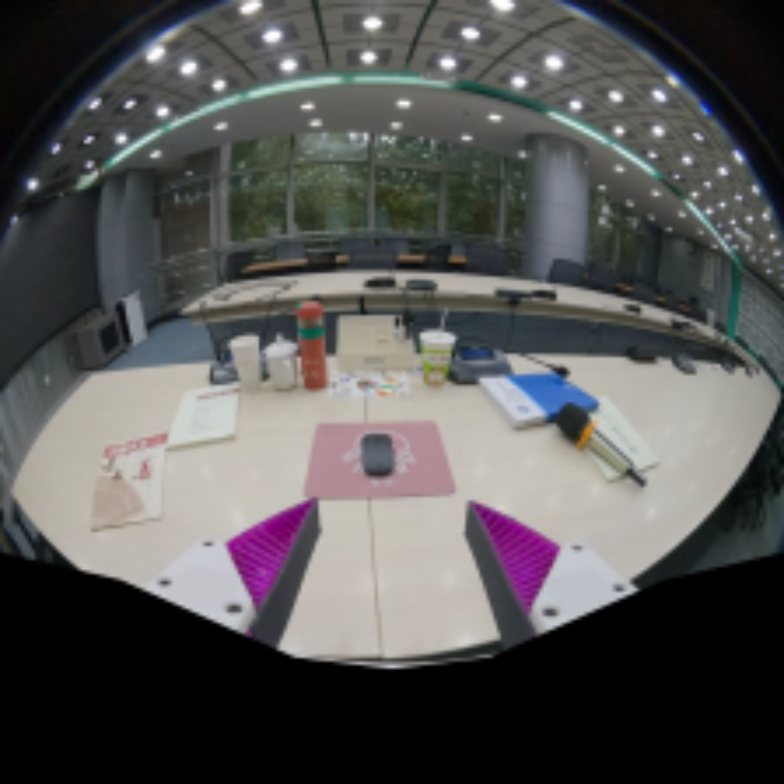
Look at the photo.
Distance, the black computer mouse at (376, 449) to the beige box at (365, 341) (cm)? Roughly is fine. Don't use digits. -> Forty-two centimetres
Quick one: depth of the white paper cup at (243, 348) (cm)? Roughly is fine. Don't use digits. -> Seventy centimetres
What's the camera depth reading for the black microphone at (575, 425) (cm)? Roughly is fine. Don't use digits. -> Fifty-eight centimetres
